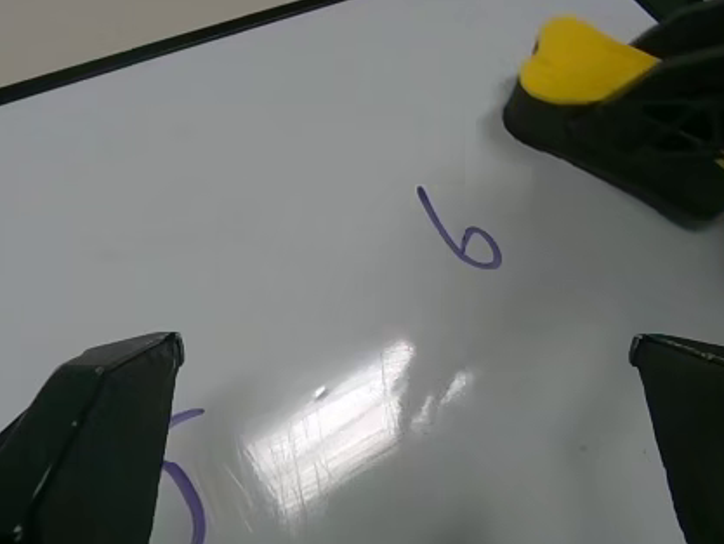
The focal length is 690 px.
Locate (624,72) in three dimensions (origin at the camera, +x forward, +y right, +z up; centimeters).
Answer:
(17.1, 6.5, 5.0)

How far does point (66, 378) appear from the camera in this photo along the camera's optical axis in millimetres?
75

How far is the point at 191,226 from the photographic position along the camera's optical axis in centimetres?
14.5

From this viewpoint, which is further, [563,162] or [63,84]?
[563,162]

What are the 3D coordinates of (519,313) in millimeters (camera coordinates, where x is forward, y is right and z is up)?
(163, 37, -10)

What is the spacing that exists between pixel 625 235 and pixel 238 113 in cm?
10.9

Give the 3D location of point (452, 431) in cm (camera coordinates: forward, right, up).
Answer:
(14.0, 1.8, -3.3)

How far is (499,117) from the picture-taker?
19.7 cm

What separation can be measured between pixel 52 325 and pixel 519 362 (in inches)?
3.86

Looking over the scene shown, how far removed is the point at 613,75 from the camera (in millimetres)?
171

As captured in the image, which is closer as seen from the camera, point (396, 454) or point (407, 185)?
point (396, 454)

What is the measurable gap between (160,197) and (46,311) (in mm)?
35

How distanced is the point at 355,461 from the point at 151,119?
0.09 meters

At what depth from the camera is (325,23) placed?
0.630ft

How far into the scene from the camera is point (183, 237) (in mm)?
143

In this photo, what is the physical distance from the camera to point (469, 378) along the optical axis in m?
0.15

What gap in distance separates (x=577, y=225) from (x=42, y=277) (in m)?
0.13

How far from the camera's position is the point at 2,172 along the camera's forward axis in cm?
13.7

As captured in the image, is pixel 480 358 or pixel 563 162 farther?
pixel 563 162

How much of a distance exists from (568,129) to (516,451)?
0.09 m

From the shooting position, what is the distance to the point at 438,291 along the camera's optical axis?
159 mm
